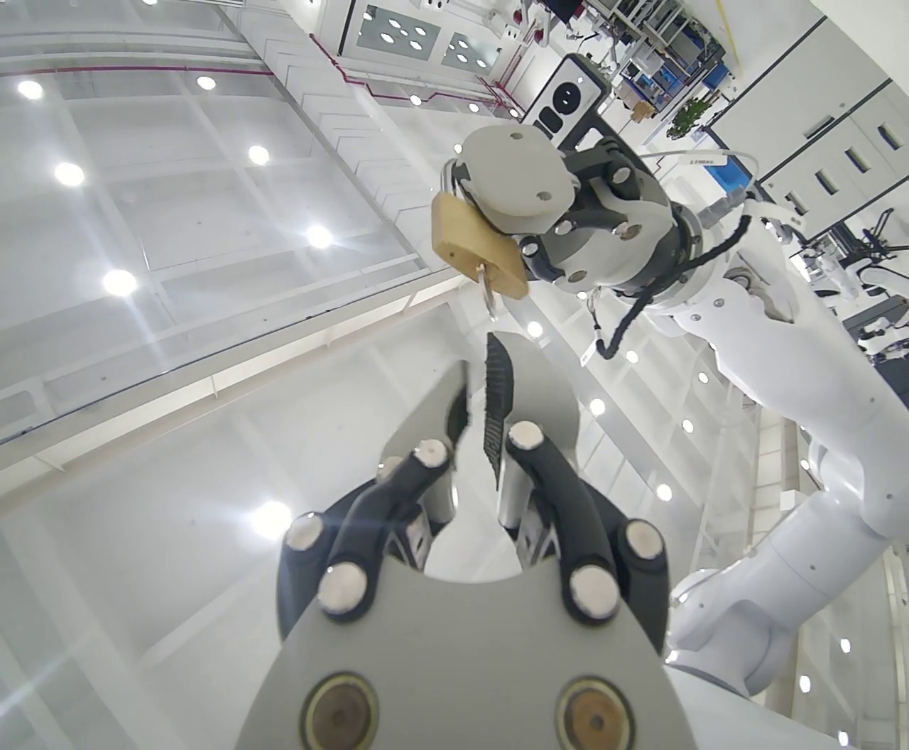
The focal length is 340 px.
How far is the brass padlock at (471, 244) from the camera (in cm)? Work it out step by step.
Actual size ≈ 5.2 cm
Endpoints: (431, 211), (528, 291)
Apparent size = sqrt((528 - 431)^2 + (291 - 211)^2) = 126 px
Distance = focal length * actual size / apparent size = 340 * 5.2 / 126 = 14.0 cm
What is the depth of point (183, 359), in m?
2.571
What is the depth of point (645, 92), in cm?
425.0
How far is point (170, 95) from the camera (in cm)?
345.4
